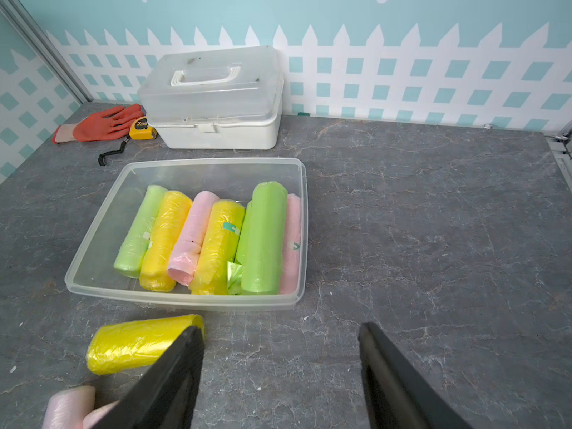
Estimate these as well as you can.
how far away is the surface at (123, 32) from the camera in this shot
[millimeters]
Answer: Approximately 542 millimeters
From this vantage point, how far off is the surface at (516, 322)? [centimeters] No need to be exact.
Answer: Approximately 31 centimeters
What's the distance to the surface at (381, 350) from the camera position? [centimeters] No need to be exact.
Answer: Approximately 8 centimeters
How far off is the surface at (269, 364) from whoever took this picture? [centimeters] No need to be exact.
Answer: Approximately 31 centimeters
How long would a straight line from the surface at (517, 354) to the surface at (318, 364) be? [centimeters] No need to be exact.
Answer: Approximately 23 centimeters
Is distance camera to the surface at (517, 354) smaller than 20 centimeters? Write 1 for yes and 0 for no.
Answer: 0
